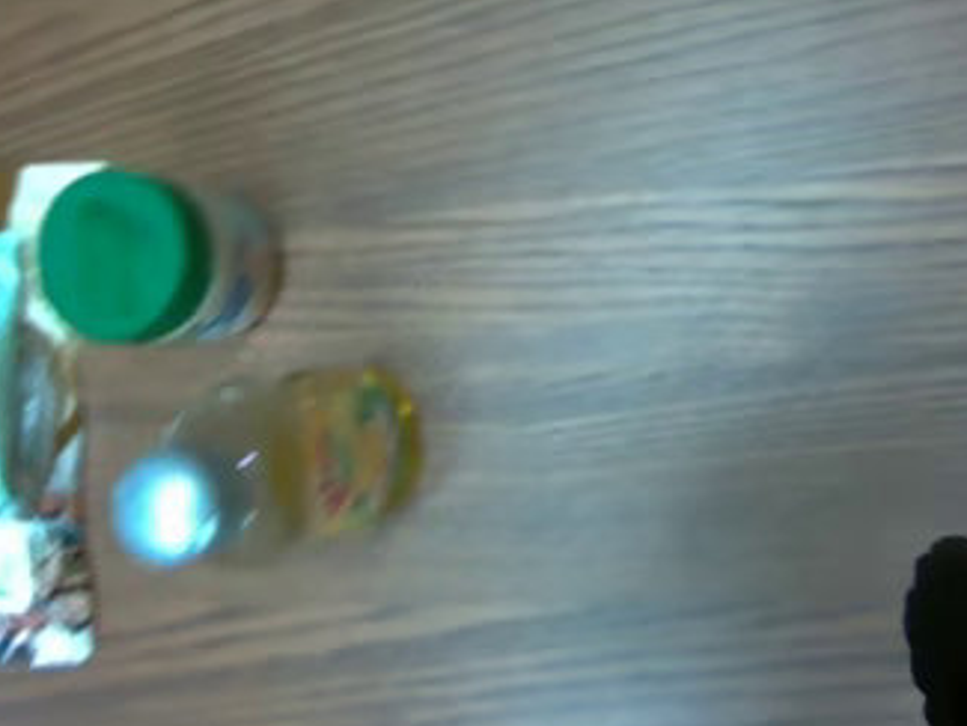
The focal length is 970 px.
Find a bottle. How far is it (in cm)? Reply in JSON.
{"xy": [275, 471], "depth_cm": 28.6}
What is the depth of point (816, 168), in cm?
37.4
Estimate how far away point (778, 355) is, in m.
0.371
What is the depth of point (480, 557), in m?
0.395
